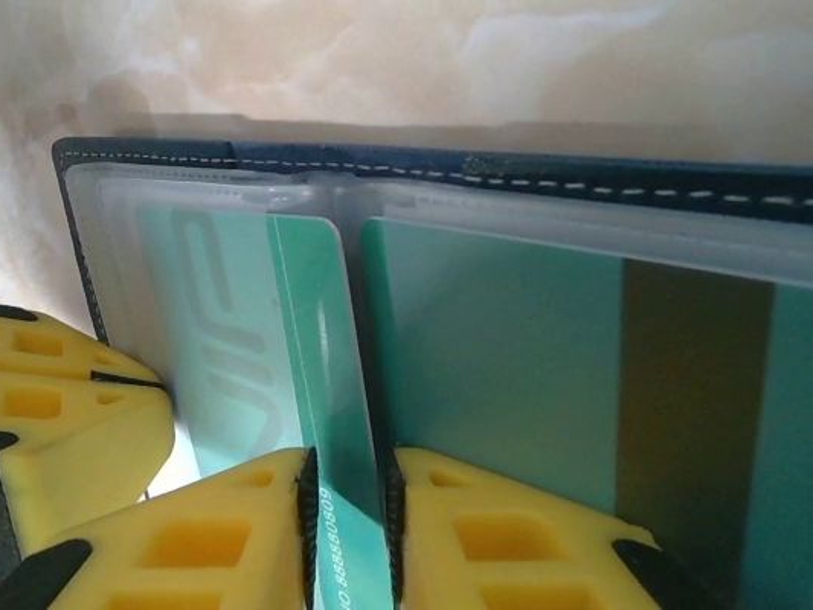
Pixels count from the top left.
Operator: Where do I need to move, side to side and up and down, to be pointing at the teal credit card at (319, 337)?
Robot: Left by 0.5cm, up by 2.3cm.
